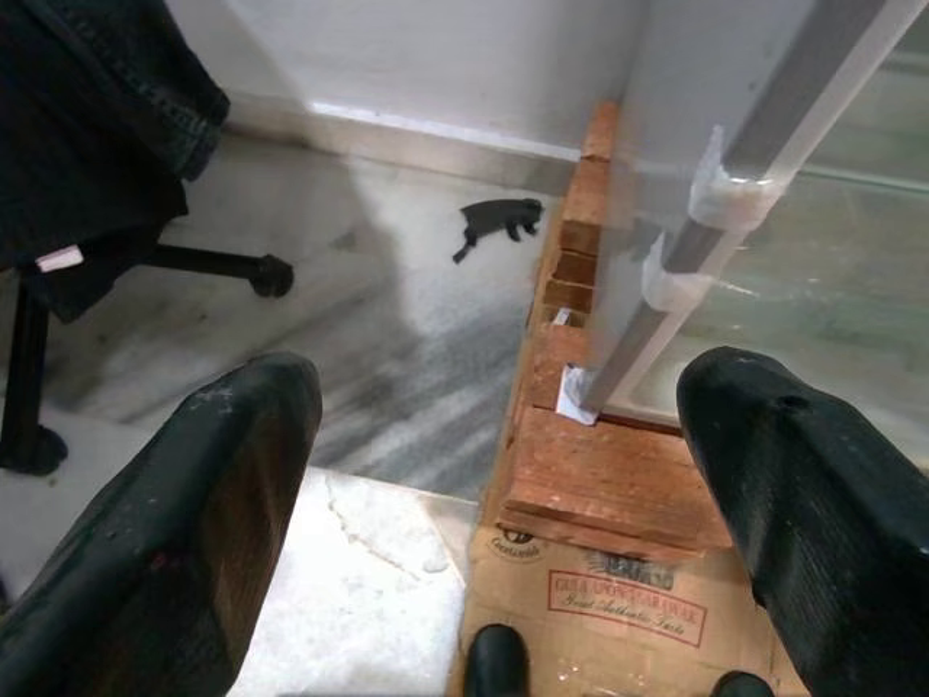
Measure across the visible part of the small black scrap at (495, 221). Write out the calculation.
Actual size: about 12.8 cm
Edges: (463, 234), (542, 205)
Size in pixels = sqrt((542 - 463)^2 + (234 - 205)^2) = 84 px
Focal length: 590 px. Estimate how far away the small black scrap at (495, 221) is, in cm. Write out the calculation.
Depth = focal length * actual size / size in pixels = 590 * 12.8 / 84 = 89.9 cm
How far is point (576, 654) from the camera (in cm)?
64.5
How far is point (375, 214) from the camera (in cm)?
87.1
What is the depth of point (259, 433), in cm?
7.3
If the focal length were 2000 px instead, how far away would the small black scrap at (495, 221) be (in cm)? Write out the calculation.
Depth = focal length * actual size / size in pixels = 2000 * 12.8 / 84 = 304.8 cm
